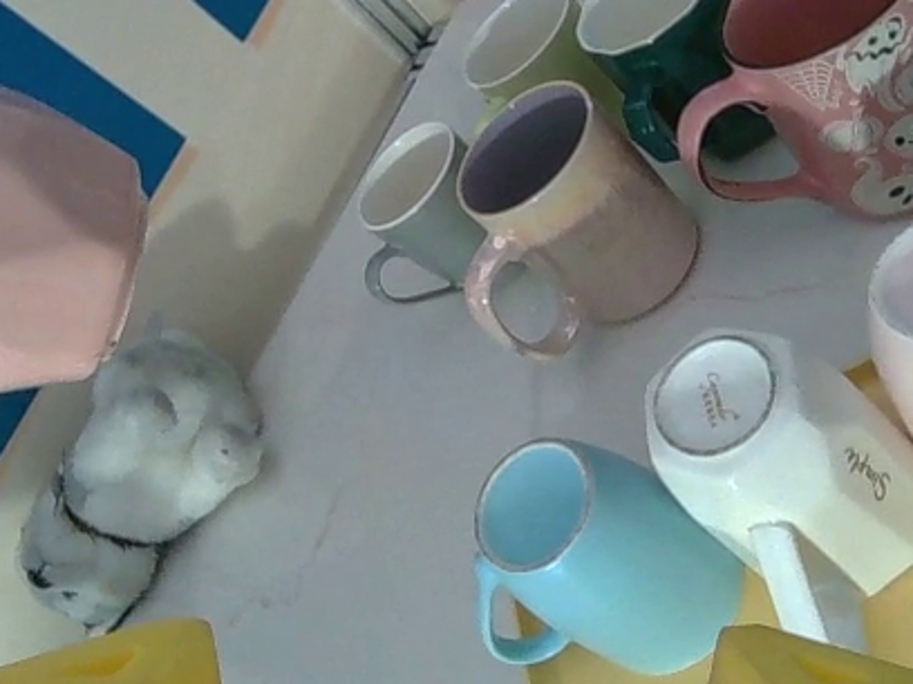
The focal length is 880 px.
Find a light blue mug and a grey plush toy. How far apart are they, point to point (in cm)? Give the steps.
Light blue mug: pixel (614, 562), depth: about 33.5 cm
Grey plush toy: pixel (144, 470), depth: about 64.8 cm
Gap across the image: about 28.9 cm
Depth gap = 64.8 - 33.5 = 31.3 cm
Total distance = sqrt(gap across the image^2 + depth gap^2) = sqrt(28.9^2 + 31.3^2) = 42.6 cm
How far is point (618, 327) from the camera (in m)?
0.51
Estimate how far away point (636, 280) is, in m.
0.48
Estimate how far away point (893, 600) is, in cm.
34.2
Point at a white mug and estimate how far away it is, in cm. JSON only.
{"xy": [782, 450], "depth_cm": 29.1}
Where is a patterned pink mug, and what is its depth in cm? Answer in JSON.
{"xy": [849, 59], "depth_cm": 34.8}
